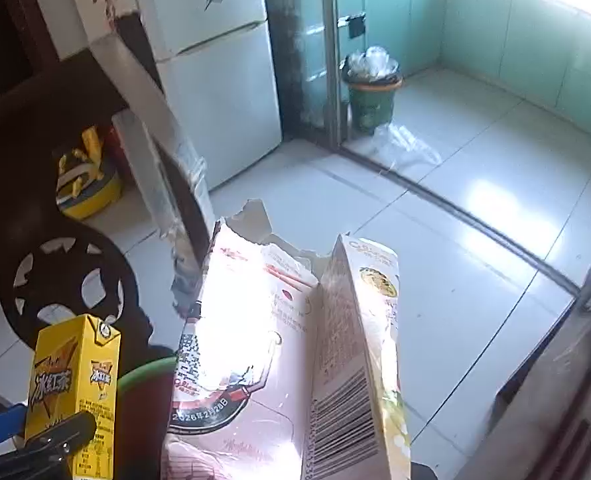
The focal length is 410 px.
Input: Which is more close to camera, the spot at pixel (92, 60) or the spot at pixel (253, 124)?
Output: It's the spot at pixel (92, 60).
Input: Depth to the spot at pixel (391, 218), please.
Output: 147cm, roughly.
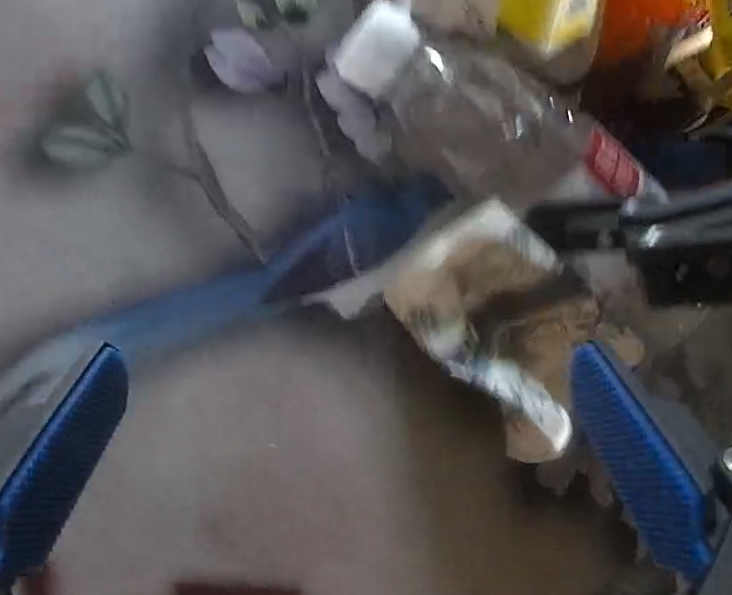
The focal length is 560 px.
Input: Depth to the spot at pixel (158, 518), please.
Output: 15cm, roughly.
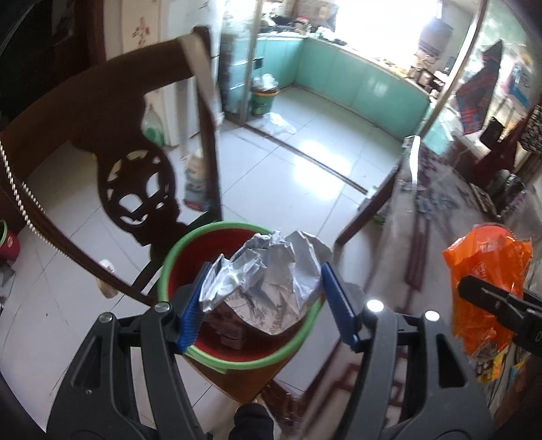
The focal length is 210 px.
Input: Depth to the spot at pixel (268, 72), please.
Output: 184cm, roughly.
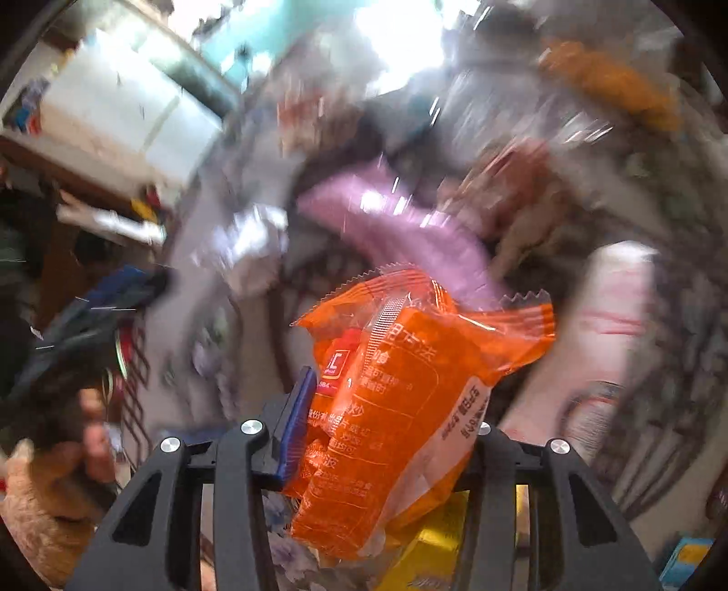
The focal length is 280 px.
Input: Depth to the spot at pixel (432, 146), please.
Output: 19cm, roughly.
